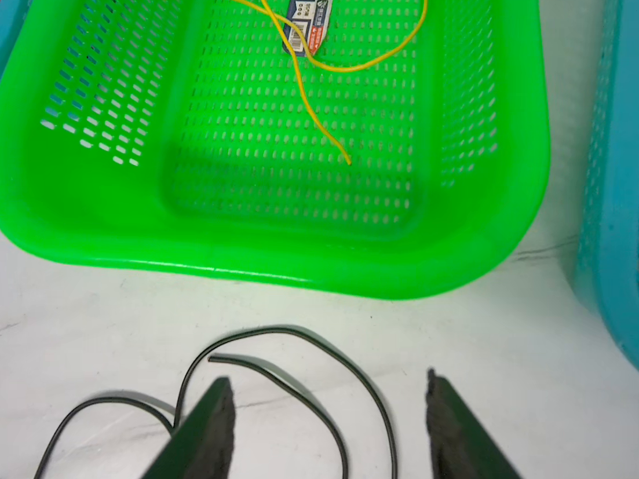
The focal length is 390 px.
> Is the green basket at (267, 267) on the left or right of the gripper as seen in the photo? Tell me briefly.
Left for the green basket.
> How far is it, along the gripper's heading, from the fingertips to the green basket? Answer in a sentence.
That'd be 6.3 centimeters.
